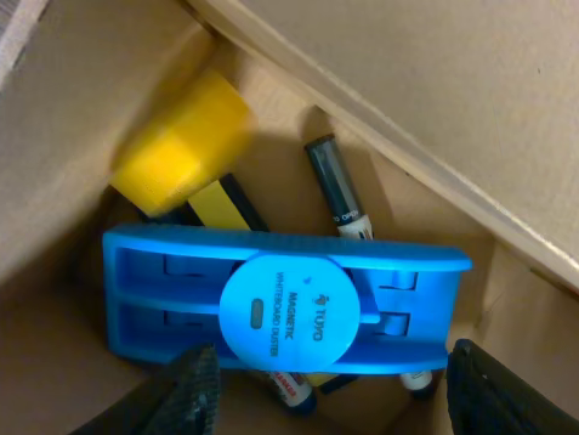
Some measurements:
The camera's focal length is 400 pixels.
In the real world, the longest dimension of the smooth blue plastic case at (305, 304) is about 14.1 cm.
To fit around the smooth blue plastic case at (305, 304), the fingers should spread 5.3 cm.
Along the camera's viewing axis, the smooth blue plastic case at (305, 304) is 14.9 cm out.
